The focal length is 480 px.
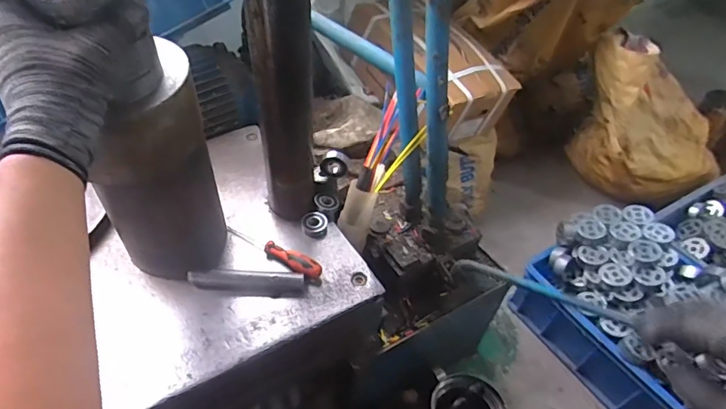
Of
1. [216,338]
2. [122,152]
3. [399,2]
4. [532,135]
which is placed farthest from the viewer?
[532,135]

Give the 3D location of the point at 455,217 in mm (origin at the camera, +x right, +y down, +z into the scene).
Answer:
(146, 23, 796)

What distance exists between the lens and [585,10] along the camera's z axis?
3.623 ft

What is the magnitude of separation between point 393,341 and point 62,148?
55.9 centimetres

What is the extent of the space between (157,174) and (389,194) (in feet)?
1.48

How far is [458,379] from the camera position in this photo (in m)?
0.81

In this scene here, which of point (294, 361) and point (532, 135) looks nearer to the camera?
point (294, 361)

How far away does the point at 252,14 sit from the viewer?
0.45 m

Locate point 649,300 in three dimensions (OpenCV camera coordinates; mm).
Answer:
(520, 181, 932)

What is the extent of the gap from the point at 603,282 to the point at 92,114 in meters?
0.94

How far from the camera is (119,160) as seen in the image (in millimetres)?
402

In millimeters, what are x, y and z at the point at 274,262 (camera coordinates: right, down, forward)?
(-116, 75, 601)

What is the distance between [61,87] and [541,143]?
4.652 feet

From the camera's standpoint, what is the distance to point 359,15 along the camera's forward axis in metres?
1.18

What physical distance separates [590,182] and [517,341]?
550 millimetres

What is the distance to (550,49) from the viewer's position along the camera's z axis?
47.37 inches

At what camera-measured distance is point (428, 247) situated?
746 mm

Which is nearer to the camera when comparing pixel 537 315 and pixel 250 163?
pixel 250 163

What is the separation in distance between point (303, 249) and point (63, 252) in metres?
0.37

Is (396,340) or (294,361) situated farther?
(294,361)

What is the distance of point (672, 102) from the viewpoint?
4.495 feet

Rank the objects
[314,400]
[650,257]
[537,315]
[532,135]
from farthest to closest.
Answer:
1. [532,135]
2. [537,315]
3. [650,257]
4. [314,400]

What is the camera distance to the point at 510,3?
1.10 metres
